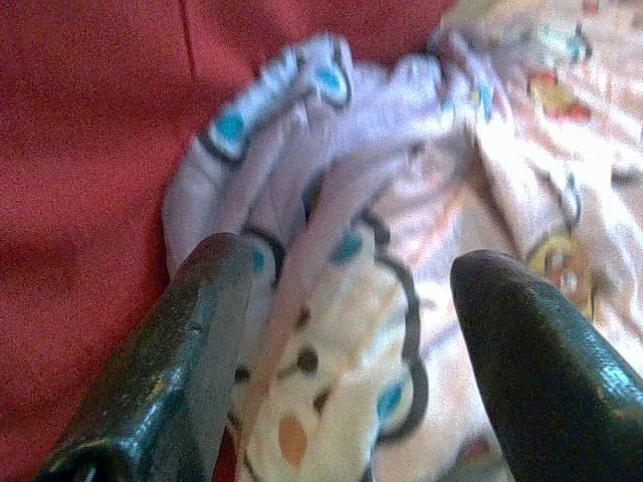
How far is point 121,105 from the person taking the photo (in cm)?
20.6

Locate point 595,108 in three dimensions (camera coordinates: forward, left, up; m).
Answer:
(0.534, -0.364, 0.177)

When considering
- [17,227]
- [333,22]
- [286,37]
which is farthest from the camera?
[333,22]

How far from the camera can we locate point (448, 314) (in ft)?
0.879

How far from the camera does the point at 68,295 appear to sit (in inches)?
9.54

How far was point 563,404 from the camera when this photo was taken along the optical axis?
0.061 m

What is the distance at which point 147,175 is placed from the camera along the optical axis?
26.5 cm

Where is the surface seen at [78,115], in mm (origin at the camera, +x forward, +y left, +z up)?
(187, 113, 58)

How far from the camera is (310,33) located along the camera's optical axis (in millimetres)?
377

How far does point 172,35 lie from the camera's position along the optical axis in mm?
206

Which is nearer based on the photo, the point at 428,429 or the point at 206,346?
the point at 206,346

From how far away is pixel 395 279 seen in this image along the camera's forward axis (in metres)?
0.269

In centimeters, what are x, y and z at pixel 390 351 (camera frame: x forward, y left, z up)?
(25.4, -4.2, -6.9)

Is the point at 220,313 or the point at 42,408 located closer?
the point at 220,313

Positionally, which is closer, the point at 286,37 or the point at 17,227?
the point at 17,227

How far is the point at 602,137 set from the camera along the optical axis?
0.487 metres

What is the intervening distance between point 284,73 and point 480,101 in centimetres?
20.6

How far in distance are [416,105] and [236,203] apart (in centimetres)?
18.7

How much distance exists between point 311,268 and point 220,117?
0.136 m

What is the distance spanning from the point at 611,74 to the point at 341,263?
0.597 meters

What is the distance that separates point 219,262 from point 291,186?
0.761 ft

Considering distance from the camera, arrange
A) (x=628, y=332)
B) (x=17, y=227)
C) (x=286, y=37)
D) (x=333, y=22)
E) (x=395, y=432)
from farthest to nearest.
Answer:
1. (x=333, y=22)
2. (x=286, y=37)
3. (x=628, y=332)
4. (x=395, y=432)
5. (x=17, y=227)

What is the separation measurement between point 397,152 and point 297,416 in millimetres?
199
